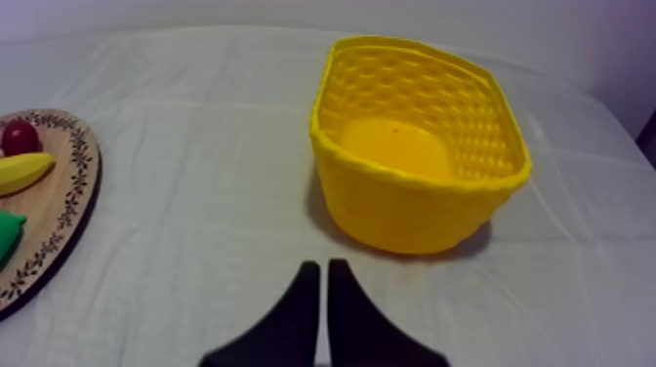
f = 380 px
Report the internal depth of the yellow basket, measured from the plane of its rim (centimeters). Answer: 10.0 cm
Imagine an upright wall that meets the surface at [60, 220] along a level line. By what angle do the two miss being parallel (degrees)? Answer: 80°
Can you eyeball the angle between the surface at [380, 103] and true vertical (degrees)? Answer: 11°
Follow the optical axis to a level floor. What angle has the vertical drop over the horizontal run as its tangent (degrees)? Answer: 46°
